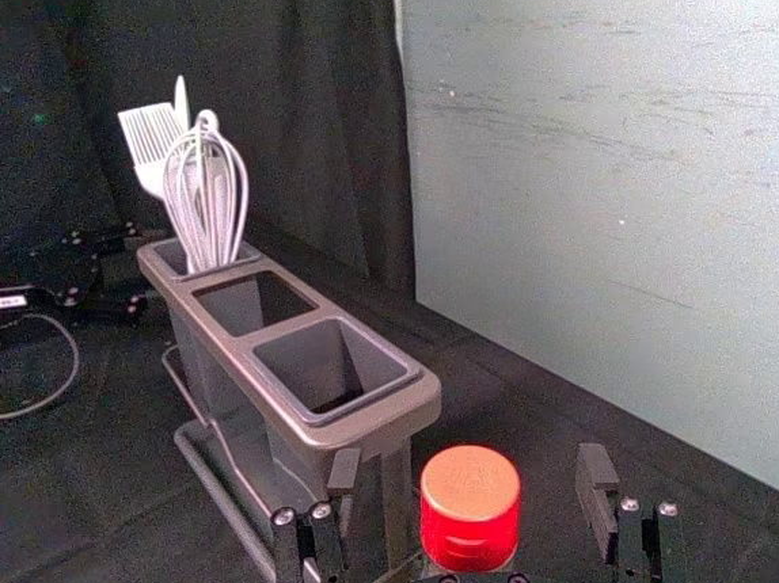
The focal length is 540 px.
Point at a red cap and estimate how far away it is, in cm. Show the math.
Pixel: (470, 506)
Opposite edges: (421, 509), (520, 509)
Apparent size = 520 - 421 = 99 px
Actual size: about 2.8 cm
Depth = focal length * actual size / apparent size = 540 * 2.8 / 99 = 15.3 cm
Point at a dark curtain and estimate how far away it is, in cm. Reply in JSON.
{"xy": [312, 105], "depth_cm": 92.8}
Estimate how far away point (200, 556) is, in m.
0.321
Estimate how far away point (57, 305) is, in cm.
39.6
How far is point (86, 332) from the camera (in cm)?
54.8
